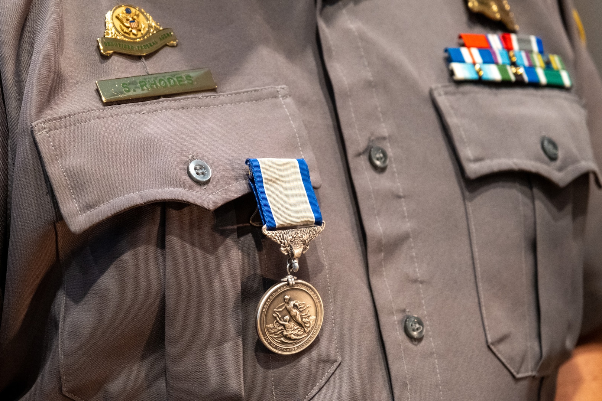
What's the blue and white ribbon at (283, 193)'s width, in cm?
3.2 cm.
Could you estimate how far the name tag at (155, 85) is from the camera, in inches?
15.4 in.
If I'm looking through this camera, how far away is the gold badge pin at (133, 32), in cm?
39.8 cm.
